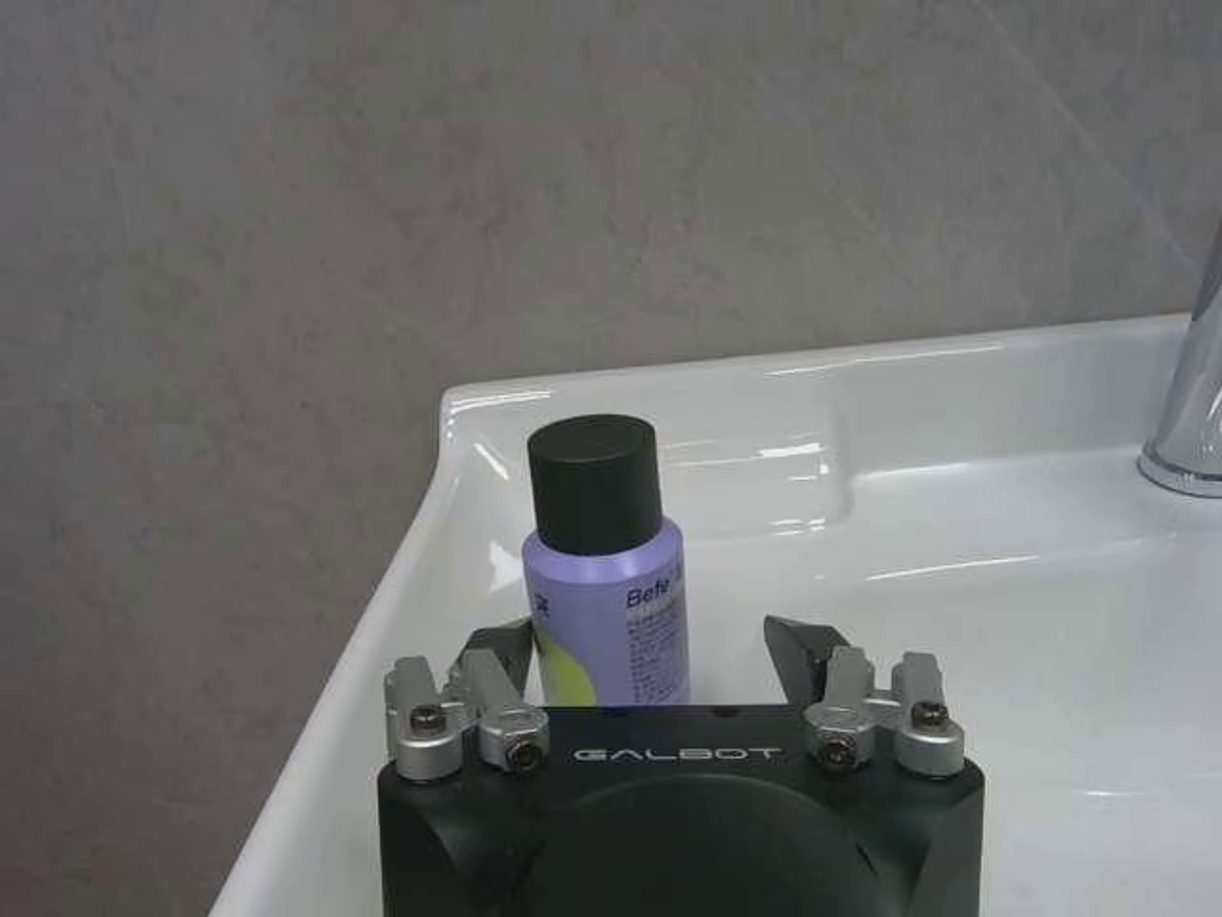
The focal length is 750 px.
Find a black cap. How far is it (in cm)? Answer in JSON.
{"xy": [596, 459], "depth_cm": 19.0}
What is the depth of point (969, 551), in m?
0.36
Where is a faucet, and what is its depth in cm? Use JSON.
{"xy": [1180, 459], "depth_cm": 38.3}
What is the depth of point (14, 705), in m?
0.54
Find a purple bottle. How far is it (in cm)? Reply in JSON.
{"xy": [600, 553], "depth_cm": 19.6}
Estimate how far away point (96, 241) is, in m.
0.41
